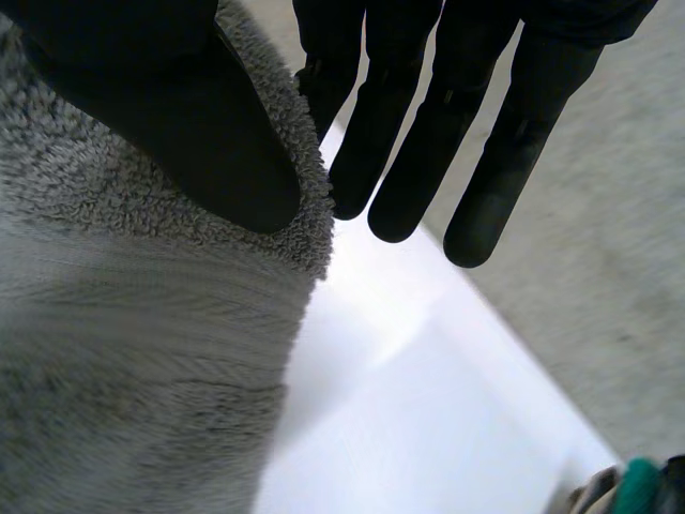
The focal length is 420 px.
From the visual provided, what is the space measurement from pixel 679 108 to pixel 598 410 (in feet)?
1.24

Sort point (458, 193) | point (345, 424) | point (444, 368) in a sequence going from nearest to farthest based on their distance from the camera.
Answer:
1. point (345, 424)
2. point (444, 368)
3. point (458, 193)

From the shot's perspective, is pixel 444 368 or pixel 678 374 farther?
pixel 678 374

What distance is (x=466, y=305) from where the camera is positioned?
0.54m

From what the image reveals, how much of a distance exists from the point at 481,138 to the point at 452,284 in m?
0.21

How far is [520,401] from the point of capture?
0.46 m

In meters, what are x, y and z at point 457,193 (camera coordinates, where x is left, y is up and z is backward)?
(-0.171, 0.087, -0.608)

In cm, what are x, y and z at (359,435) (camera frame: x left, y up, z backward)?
(-1.3, -11.9, -27.6)

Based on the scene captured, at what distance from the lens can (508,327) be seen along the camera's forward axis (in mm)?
593

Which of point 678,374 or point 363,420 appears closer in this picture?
point 363,420

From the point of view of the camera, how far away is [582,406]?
1.830 feet

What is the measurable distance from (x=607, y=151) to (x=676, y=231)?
0.12 meters

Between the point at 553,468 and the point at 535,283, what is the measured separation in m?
0.24

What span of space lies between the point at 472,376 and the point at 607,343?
23.2 cm

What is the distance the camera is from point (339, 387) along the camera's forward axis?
293 mm

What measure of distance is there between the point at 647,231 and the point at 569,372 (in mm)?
204

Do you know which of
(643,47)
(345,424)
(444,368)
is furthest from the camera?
(643,47)

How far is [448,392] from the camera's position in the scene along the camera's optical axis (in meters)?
0.38

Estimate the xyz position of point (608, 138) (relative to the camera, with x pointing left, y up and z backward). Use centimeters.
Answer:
(-32.4, 13.8, -50.2)

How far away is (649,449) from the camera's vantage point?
0.52 meters

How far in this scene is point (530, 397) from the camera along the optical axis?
1.591 ft

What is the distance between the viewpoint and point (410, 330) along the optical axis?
1.332 feet
